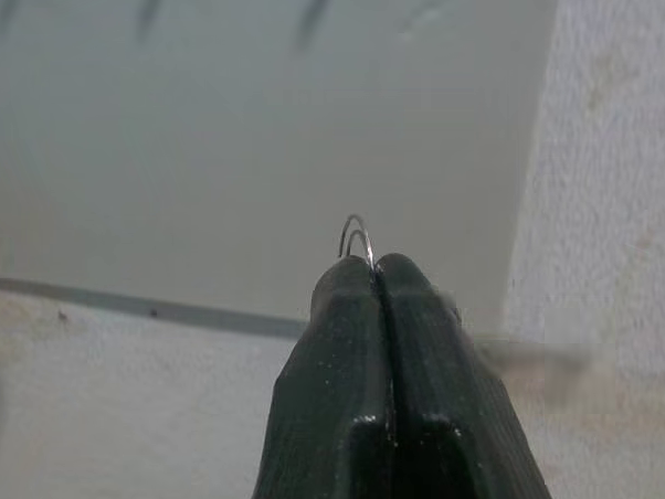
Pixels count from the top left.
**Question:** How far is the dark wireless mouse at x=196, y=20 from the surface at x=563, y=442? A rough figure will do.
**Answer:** No dark wireless mouse in view, so I can't say.

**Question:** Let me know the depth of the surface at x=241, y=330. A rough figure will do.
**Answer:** about 0.19 meters

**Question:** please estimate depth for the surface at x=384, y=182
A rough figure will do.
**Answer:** about 0.16 meters

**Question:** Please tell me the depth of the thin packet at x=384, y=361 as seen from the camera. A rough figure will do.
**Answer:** I don't see any thin packet in this image.

